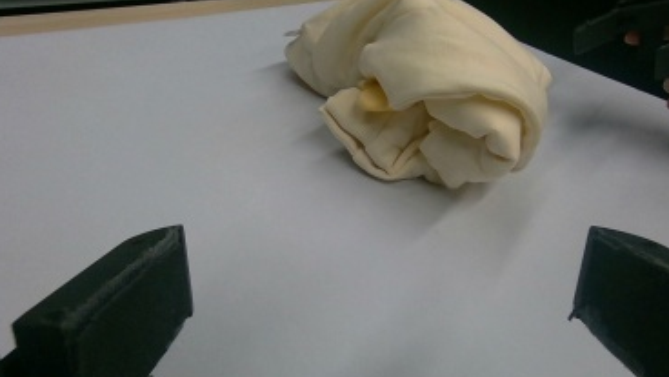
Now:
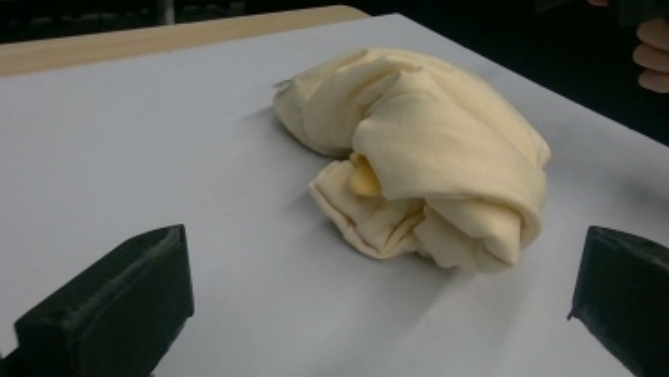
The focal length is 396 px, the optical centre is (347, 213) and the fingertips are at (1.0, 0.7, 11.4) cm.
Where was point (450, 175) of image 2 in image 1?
[451, 75]
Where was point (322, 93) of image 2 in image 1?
[330, 31]
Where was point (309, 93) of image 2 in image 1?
[318, 34]
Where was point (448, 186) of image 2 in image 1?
[449, 84]
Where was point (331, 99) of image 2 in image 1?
[339, 35]
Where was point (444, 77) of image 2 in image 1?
[445, 2]
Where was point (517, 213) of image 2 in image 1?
[517, 114]
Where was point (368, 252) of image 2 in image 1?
[377, 173]
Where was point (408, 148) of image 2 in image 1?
[411, 56]
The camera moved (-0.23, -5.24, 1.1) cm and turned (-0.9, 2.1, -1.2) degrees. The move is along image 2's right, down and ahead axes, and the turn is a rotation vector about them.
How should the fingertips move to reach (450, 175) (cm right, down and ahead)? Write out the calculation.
Match in image 1: (451, 75)
Lens distortion: small
With the camera's turn undone = (451, 75) rotated by (0.9, -2.1, 1.2) degrees = (439, 71)
Parallax in y = 71 − 175 = -104 px
Pixels from centre = 71 − 213 = -142 px
Depth = (focal length × move down − pixels from centre × move ahead) ÷ parallax = (396 × (-5.24) − (-142) × 1.1) ÷ (-104) = (-2075.04 − (-156.2)) ÷ (-104) = -1918.84 ÷ (-104) = 18.5 cm
Right of the camera = (x − centre x) × depth ÷ focal length = (450 − 347) × 18.5 ÷ 396 = 4.8 cm
Down from the camera = (y − centre y) × depth ÷ focal length = (175 − 213) × 18.5 ÷ 396 = -1.8 cm
Offset = (right, down, depth) − fingertips = (4.8, -1.8, 18.5) − (1.0, 0.7, 11.4) = (3.8, -2.5, 7.1) cm
Between the fingers? no
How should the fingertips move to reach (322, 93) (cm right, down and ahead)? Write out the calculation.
Match in image 1: (330, 31)
Lens distortion: small
With the camera's turn undone = (330, 31) rotated by (0.9, -2.1, 1.2) degrees = (319, 23)
Parallax in y = 23 − 93 = -70 px
Pixels from centre = 23 − 213 = -190 px
Depth = (focal length × move down − pixels from centre × move ahead) ÷ parallax = (396 × (-5.24) − (-190) × 1.1) ÷ (-70) = (-2075.04 − (-209)) ÷ (-70) = -1866.04 ÷ (-70) = 26.7 cm
Right of the camera = (x − centre x) × depth ÷ focal length = (322 − 347) × 26.7 ÷ 396 = -1.7 cm
Down from the camera = (y − centre y) × depth ÷ focal length = (93 − 213) × 26.7 ÷ 396 = -8.1 cm
Offset = (right, down, depth) − fingertips = (-1.7, -8.1, 26.7) − (1.0, 0.7, 11.4) = (-2.7, -8.8, 15.3) cm
Between the fingers? no
